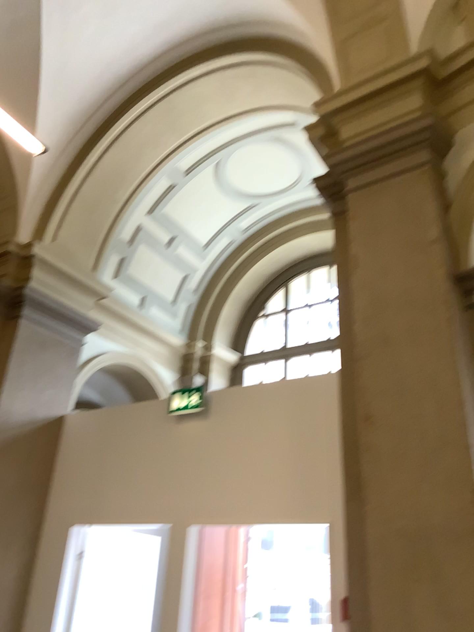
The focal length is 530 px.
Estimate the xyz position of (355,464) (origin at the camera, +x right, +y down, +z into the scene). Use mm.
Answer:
(645, 822, 2883)

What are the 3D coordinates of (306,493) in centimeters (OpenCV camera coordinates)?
(50, 131, 384)

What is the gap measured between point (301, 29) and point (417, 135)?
1610 mm

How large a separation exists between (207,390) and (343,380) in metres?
1.83

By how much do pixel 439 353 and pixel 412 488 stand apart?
0.69 m

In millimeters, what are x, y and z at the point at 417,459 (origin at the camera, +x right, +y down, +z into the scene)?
(867, 701, 2541)

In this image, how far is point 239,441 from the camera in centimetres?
432

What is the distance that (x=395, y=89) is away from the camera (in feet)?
11.8

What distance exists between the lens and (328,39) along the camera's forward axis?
162 inches

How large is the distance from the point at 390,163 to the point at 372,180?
15 centimetres

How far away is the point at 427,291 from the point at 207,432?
240cm

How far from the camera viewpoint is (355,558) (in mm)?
2707

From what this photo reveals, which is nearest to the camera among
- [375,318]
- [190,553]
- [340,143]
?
[375,318]

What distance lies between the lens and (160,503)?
4508mm

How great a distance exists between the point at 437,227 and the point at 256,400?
208 centimetres

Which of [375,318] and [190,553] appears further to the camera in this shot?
[190,553]

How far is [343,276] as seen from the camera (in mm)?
3461

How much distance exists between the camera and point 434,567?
2.31m

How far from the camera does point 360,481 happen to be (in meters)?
2.79

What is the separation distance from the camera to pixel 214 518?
4164 millimetres

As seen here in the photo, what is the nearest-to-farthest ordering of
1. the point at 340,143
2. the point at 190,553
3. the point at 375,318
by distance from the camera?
the point at 375,318
the point at 340,143
the point at 190,553
